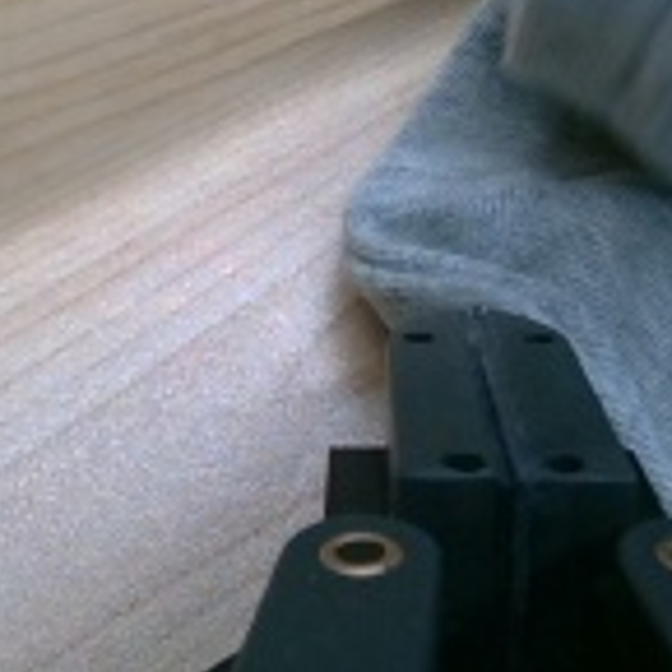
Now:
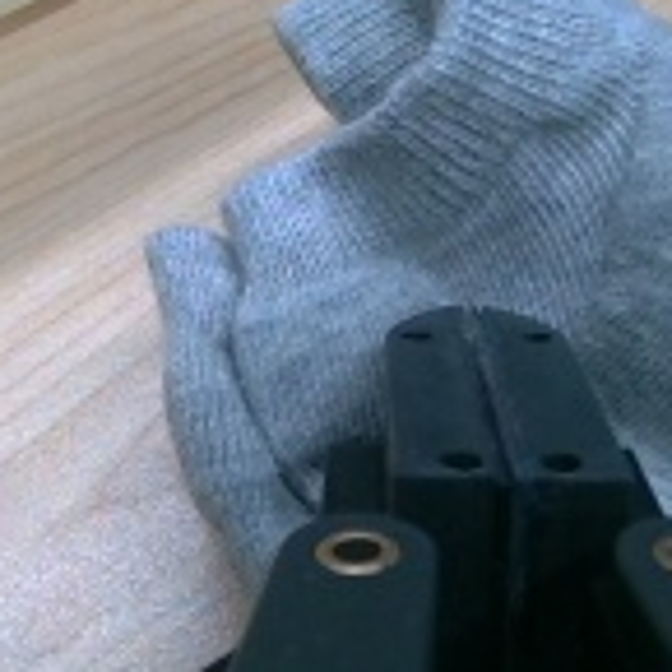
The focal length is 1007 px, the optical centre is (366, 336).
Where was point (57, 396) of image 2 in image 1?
[234, 286]
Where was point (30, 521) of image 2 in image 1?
[214, 408]
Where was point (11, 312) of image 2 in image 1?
[182, 197]
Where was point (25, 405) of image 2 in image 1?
[202, 292]
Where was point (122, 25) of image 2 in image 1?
out of view
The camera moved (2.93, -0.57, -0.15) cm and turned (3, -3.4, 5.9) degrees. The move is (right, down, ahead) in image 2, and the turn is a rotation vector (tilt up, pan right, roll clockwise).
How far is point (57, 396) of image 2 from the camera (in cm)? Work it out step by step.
In image 1: (234, 286)
Lens distortion: small
With the camera's turn undone = (234, 286) rotated by (-3, 3.4, -5.9) degrees = (293, 350)
Disparity in x = 293 - 57 = 236 px
Pixels from centre = 293 - 366 = -73 px
Depth = (focal length · move right - pixels from centre · move ahead) / disparity = (1007 · 2.93 - (-73) · (-0.15)) / 236 = (2950.51 - 10.95) / 236 = 2939.56 / 236 = 12.5 cm
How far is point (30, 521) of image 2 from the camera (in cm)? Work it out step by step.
In image 1: (214, 408)
Lens distortion: small
With the camera's turn undone = (214, 408) rotated by (-3, 3.4, -5.9) degrees = (285, 473)
Disparity in x = 285 - 30 = 255 px
Pixels from centre = 285 - 366 = -81 px
Depth = (focal length · move right - pixels from centre · move ahead) / disparity = (1007 · 2.93 - (-81) · (-0.15)) / 255 = (2950.51 - 12.15) / 255 = 2938.36 / 255 = 11.5 cm
